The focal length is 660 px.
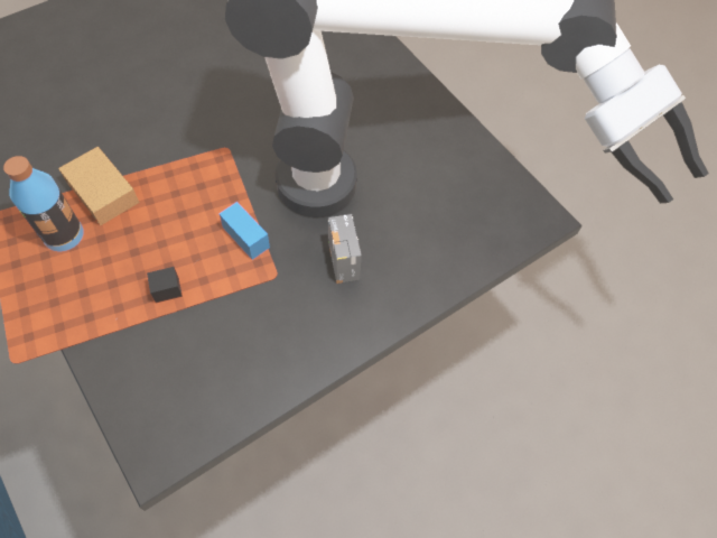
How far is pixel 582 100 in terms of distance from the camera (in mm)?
2108

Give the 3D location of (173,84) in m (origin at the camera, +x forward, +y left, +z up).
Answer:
(1.122, 0.317, 0.315)

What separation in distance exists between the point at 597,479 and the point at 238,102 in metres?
1.163

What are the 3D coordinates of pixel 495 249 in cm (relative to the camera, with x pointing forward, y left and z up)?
(98.3, -20.5, 2.9)

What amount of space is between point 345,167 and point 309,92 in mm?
209

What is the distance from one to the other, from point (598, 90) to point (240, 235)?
1.739 feet

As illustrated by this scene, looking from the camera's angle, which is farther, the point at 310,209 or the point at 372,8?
the point at 310,209

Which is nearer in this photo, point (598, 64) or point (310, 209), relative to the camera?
point (598, 64)

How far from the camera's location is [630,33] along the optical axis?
7.433ft

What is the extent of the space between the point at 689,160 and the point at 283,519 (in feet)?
3.602

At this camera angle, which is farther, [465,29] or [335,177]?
[335,177]

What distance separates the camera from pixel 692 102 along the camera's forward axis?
211.8 centimetres

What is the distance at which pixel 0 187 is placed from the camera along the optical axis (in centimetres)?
100.9

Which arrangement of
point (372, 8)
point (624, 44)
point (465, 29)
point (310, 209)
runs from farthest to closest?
point (310, 209) > point (624, 44) > point (465, 29) > point (372, 8)

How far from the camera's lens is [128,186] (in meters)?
0.971

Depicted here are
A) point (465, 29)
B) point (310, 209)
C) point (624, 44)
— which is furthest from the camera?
point (310, 209)

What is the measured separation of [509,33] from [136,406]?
67.2cm

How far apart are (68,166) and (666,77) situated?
0.858 metres

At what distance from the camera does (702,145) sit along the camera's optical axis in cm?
203.3

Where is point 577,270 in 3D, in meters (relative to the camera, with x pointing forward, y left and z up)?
(1.803, -0.600, -0.005)

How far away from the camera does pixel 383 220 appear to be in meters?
1.002

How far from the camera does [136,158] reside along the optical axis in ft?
3.426

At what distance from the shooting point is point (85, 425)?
1.557m
